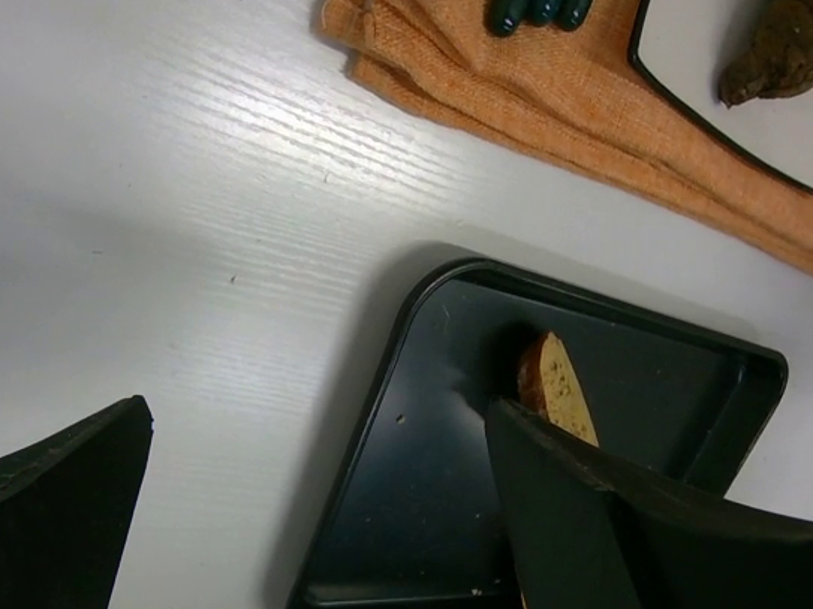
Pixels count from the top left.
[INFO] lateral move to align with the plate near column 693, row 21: Right: 172 millimeters
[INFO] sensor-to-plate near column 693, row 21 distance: 270 millimeters
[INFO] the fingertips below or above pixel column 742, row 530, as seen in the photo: Above
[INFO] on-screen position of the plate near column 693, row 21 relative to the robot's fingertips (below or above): Above
